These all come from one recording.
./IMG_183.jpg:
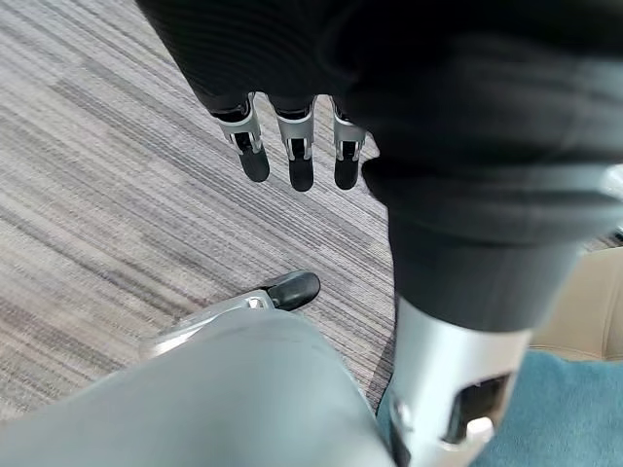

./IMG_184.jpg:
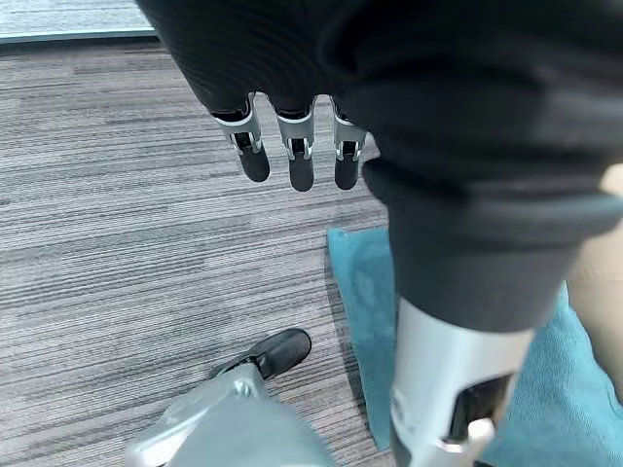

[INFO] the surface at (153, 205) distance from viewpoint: 56.4 cm
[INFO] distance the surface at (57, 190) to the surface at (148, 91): 25.1 cm
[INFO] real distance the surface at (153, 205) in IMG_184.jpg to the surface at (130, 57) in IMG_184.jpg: 31.7 cm
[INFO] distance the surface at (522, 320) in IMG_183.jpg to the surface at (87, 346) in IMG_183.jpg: 62.1 cm
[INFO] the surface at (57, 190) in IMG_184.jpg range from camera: 53.7 cm
